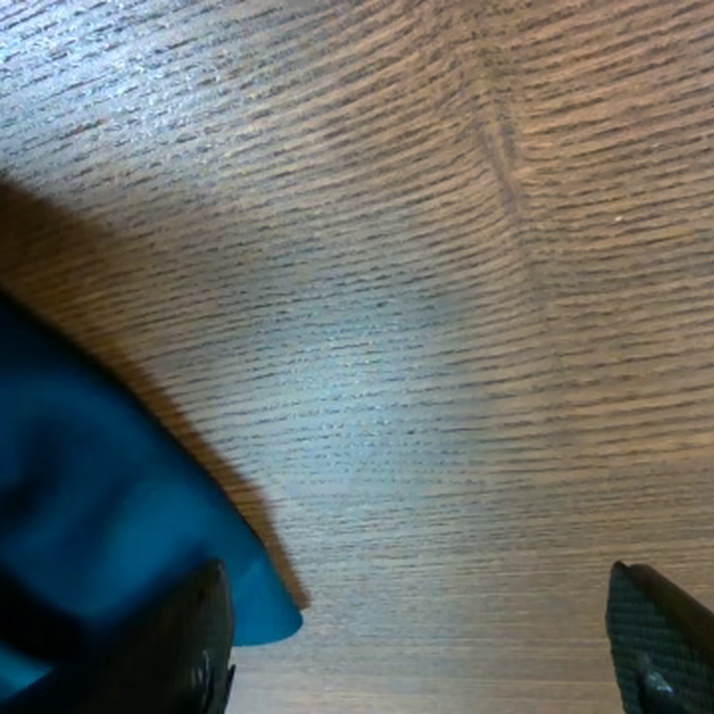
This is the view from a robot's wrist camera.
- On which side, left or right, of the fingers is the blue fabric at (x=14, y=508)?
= left
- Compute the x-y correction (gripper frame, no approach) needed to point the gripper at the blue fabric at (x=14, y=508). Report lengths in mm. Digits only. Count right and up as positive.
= -105, -30
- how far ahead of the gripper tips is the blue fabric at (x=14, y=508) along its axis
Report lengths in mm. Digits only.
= 56
